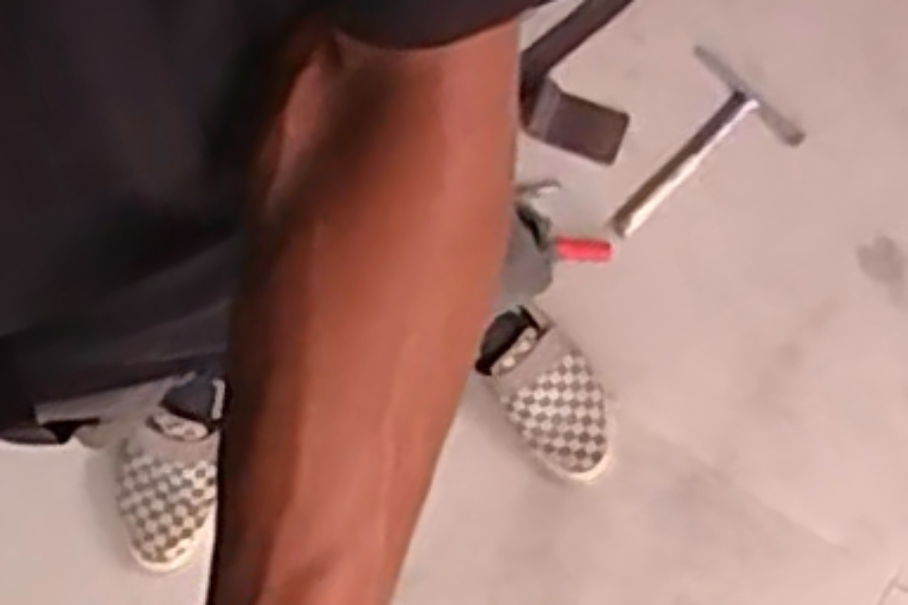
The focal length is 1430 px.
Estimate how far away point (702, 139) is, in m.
1.509
